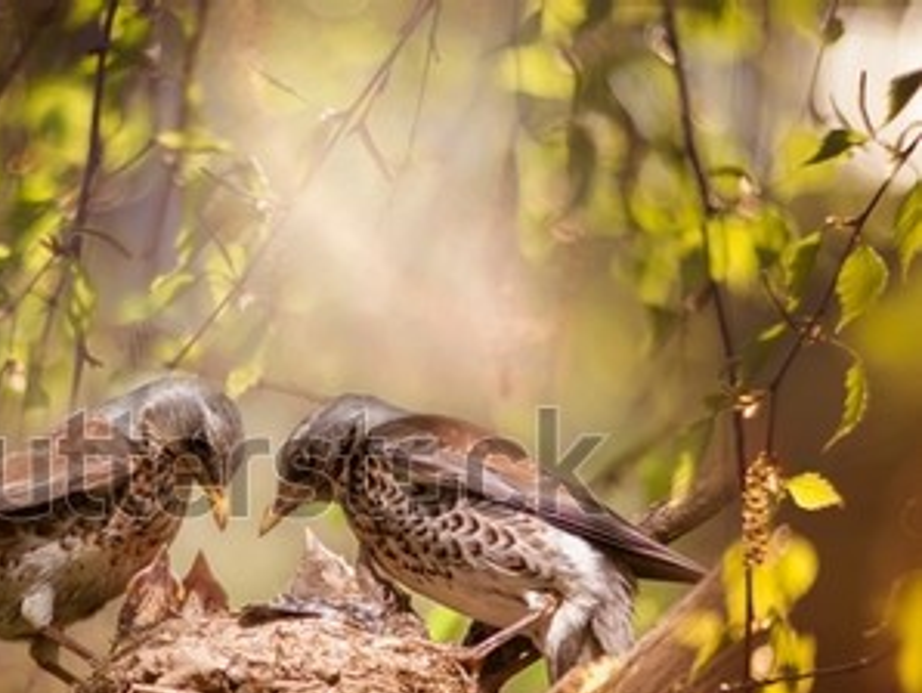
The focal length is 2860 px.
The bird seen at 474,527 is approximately 70 mm in width.
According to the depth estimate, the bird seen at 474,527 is 1138 mm from the camera.
